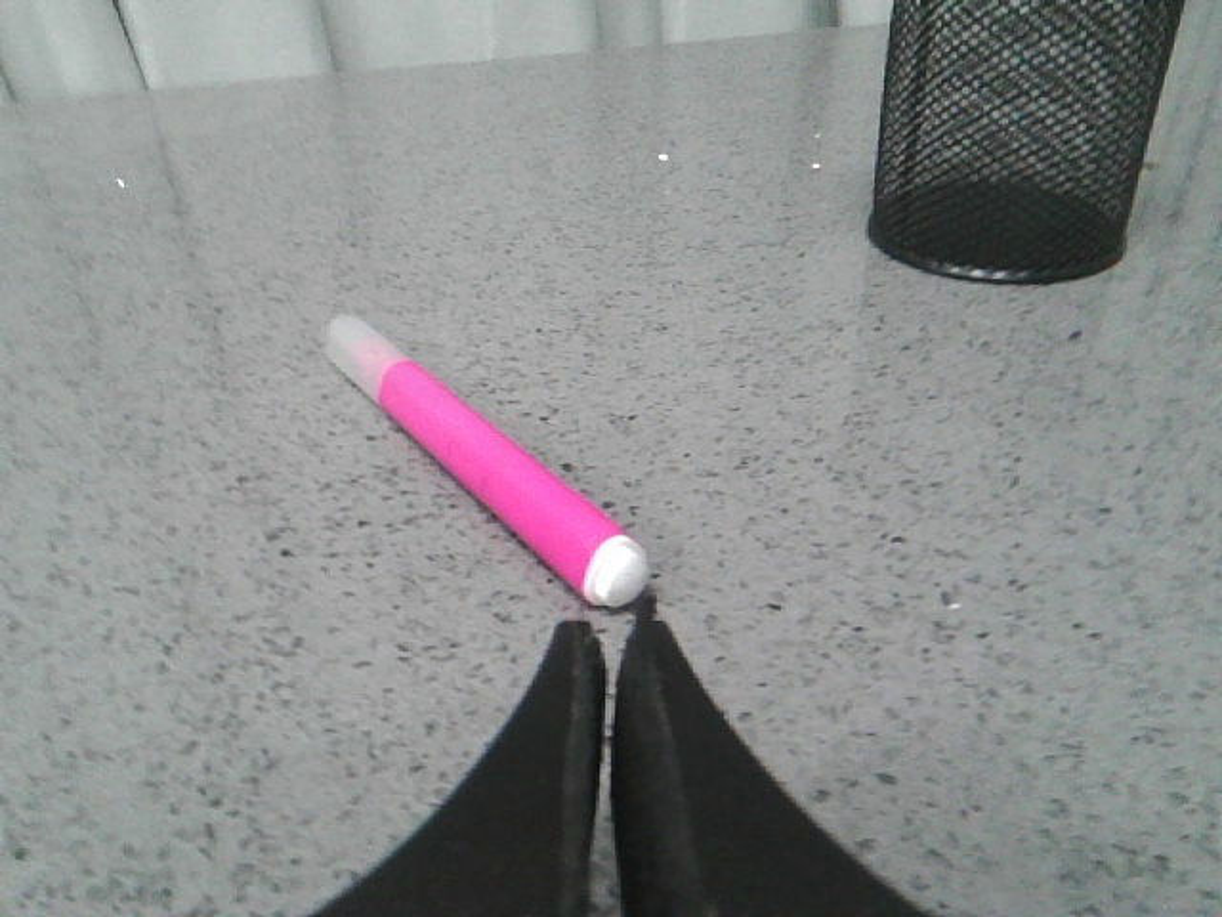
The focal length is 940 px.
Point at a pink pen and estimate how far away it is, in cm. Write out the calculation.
Location: (487, 463)
Endpoints: (462, 482), (507, 434)
Span in pixels = √((507 - 462)² + (482 - 434)²) = 66 px
Actual span ≈ 1.5 cm
Distance from the camera = focal length · actual span / span in pixels = 940 · 1.5 / 66 = 21.4 cm
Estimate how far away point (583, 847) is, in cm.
6.9
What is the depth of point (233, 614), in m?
0.19
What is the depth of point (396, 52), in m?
0.55
